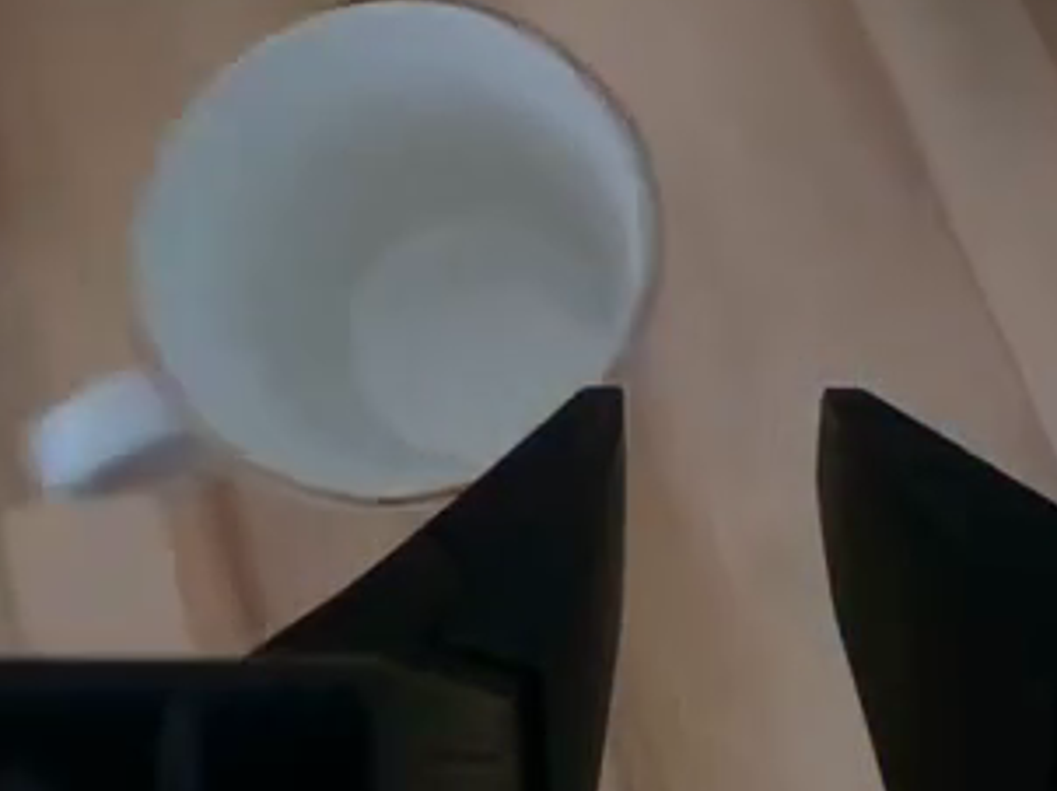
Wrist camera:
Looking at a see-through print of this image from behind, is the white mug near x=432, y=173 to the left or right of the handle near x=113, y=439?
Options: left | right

left

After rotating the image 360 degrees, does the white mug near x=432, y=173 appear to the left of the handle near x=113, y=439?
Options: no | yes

no

